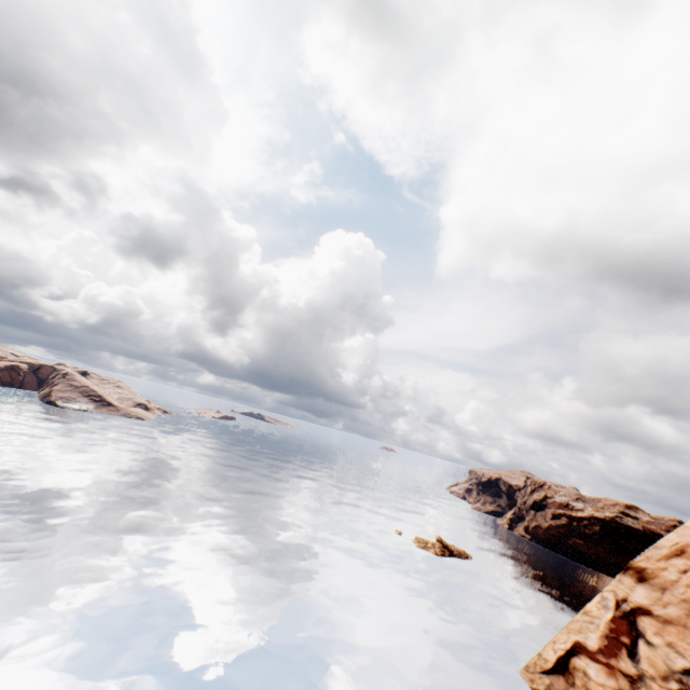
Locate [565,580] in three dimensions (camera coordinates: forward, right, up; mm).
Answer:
(62281, 39802, -42526)

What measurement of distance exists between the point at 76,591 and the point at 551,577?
2818 inches

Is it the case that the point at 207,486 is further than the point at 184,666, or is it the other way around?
the point at 207,486

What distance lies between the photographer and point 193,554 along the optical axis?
36.9 metres

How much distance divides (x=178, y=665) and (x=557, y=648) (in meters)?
31.7

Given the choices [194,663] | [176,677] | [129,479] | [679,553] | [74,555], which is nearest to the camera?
[176,677]

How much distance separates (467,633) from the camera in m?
35.5

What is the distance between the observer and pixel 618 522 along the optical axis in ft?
229

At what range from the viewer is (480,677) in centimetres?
2905

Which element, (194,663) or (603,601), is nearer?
(194,663)

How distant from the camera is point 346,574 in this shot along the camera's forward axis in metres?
41.8

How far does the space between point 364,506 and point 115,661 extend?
62.7m

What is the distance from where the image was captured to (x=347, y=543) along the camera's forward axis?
2050 inches

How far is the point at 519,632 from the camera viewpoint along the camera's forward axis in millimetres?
38531

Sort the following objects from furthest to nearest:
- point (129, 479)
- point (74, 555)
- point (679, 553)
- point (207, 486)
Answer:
point (207, 486), point (129, 479), point (679, 553), point (74, 555)

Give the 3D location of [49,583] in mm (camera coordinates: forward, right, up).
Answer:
(26688, -22893, -18473)

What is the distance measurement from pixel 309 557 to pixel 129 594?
70.3ft

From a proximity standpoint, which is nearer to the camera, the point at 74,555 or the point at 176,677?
the point at 176,677

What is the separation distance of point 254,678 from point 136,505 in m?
31.6

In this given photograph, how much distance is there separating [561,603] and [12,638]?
63.1 m

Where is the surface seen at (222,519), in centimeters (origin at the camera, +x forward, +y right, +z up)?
(4884, -1732, -2465)

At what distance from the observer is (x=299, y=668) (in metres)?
24.8

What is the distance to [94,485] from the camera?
1918 inches
